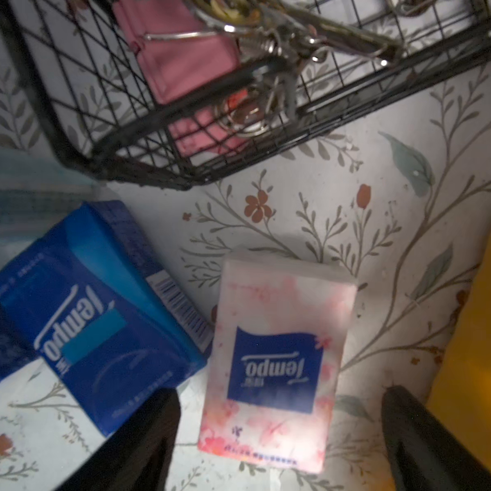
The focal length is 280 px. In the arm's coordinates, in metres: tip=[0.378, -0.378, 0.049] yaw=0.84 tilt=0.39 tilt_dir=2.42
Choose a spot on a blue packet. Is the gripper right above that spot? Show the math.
Blue packet: at (92, 300)
Spot straight below the gripper: (275, 387)
Gap right in the picture ≈ -0.067 m
Gap up in the picture ≈ 0.031 m
Picture right, in the arm's axes = (cos(yaw), sin(yaw)) = (cos(0.84), sin(0.84)) = (0.667, 0.745)
Picture up, in the arm's axes = (-sin(yaw), cos(yaw)) = (-0.745, 0.667)
Move = gap right × picture right + gap up × picture up = -0.067 × (0.667, 0.745) + 0.031 × (-0.745, 0.667) = (-0.068, -0.029) m
Goal = tip + move = (0.378, -0.378) + (-0.068, -0.029) = (0.310, -0.407) m
Distance to move = √((-0.068)² + (-0.029)²) = 0.074 m
Lined up (within 0.02 m)? 0.074 ≥ 0.02, so no
